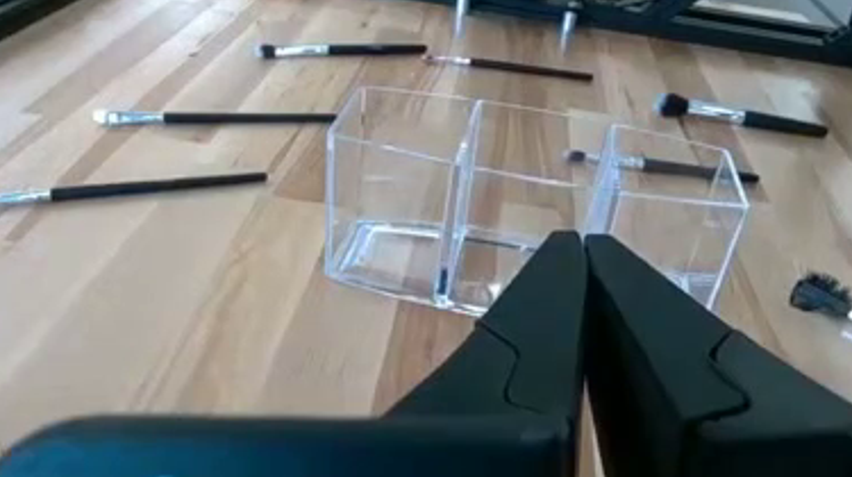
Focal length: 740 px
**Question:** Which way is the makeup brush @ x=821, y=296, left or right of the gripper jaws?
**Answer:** right

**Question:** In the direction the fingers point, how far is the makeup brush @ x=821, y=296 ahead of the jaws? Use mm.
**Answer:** 242 millimeters

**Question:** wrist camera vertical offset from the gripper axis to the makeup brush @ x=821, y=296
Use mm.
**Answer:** 151 millimeters down

